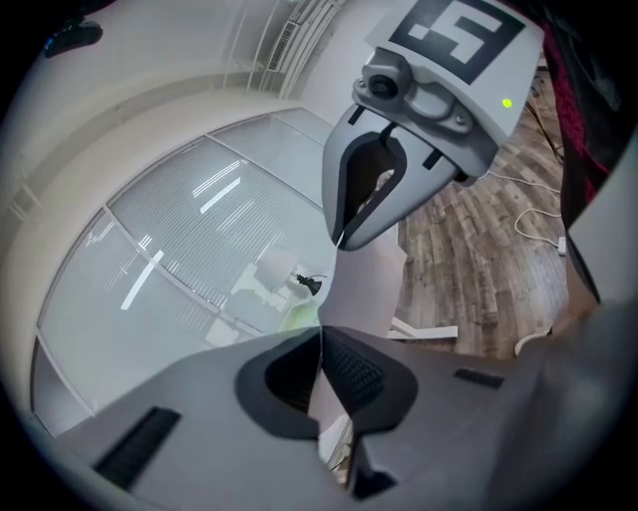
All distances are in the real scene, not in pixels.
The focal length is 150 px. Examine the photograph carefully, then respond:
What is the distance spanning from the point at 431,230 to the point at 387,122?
138.5 cm

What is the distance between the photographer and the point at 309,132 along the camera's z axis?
1.540 m

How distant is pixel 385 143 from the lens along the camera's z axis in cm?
8.6

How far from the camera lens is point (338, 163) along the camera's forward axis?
9.9 cm

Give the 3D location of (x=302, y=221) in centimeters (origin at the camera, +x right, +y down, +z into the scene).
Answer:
(-12.5, -23.4, 103.0)

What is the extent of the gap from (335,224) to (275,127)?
1863 millimetres

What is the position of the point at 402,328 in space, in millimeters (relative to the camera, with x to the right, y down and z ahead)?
(431, 393, 690)

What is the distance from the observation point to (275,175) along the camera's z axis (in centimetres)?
105.0

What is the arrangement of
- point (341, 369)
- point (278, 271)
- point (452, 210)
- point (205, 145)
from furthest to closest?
point (452, 210) → point (205, 145) → point (278, 271) → point (341, 369)

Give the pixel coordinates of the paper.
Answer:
(366,292)

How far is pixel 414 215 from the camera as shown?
1.408 metres

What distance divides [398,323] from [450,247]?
69.1cm

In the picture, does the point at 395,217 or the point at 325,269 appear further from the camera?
the point at 325,269

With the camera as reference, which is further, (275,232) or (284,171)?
(284,171)

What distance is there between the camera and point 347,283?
0.452ft

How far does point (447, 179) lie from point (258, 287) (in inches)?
32.39

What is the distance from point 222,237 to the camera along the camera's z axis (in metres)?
0.742

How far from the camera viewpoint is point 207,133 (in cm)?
88.9
